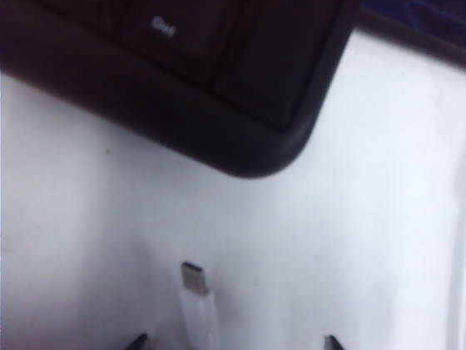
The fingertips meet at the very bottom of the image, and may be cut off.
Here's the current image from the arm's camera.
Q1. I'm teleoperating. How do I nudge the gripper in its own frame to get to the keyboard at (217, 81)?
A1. left by 0.2 centimeters / up by 6.1 centimeters / forward by 1.2 centimeters

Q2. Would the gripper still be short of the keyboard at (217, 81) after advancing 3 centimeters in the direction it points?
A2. nope

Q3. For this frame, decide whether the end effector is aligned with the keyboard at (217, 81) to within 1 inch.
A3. nope

